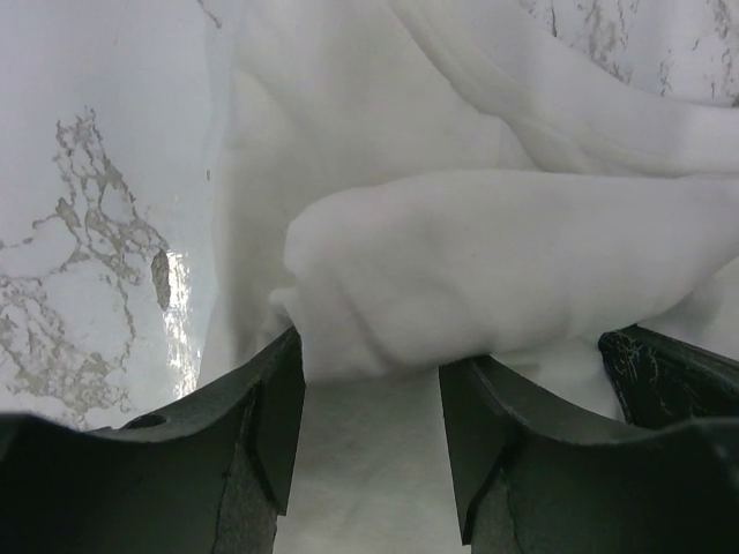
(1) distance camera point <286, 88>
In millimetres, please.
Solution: About 134 millimetres from the camera.
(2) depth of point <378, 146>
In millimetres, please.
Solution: 137 millimetres, roughly.
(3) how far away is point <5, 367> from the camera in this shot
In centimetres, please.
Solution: Maybe 14.0 centimetres.
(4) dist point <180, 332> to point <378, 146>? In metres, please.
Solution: Just about 0.088 metres.
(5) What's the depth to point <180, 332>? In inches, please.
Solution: Close to 5.9 inches.
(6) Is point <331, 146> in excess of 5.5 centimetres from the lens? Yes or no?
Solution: yes
